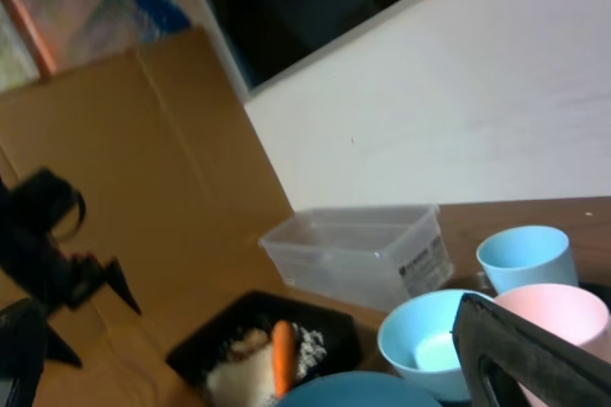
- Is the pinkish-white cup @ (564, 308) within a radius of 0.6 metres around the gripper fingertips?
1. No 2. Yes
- 2
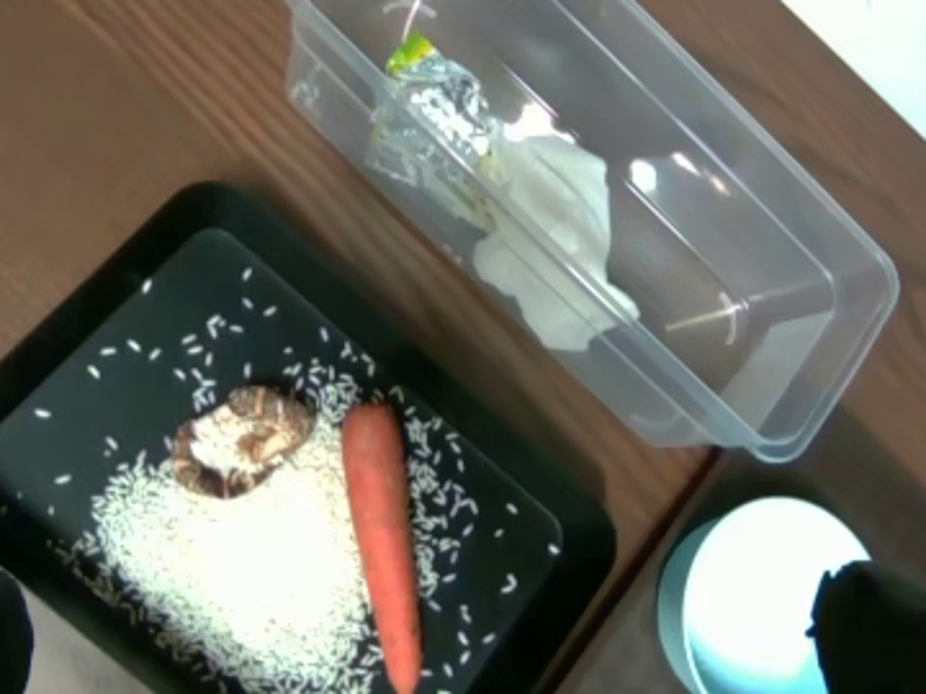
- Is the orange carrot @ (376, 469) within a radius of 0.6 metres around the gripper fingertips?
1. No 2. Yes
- 2
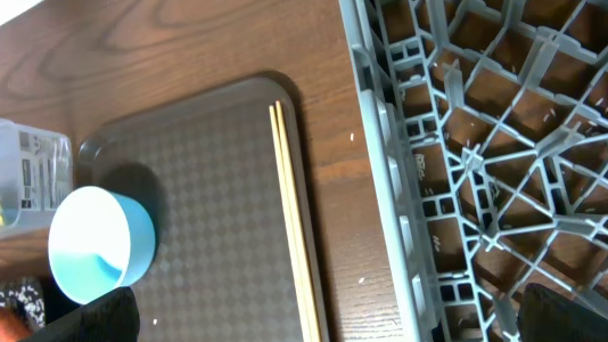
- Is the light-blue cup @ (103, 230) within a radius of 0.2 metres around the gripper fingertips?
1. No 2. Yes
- 1
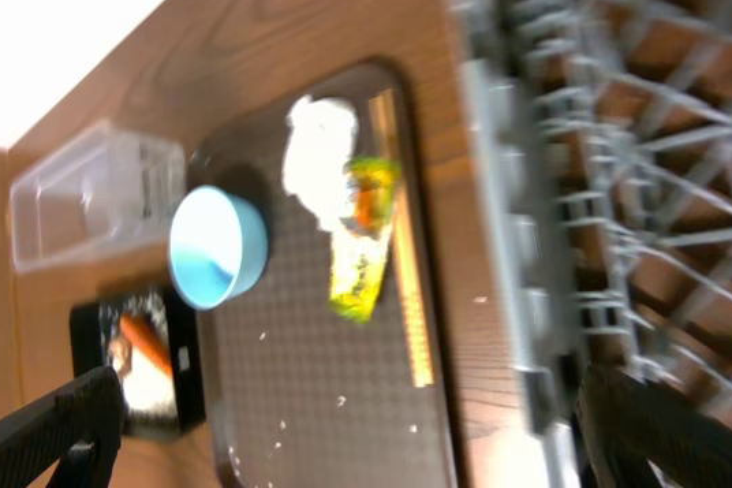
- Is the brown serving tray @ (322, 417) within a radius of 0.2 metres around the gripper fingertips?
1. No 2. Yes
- 1
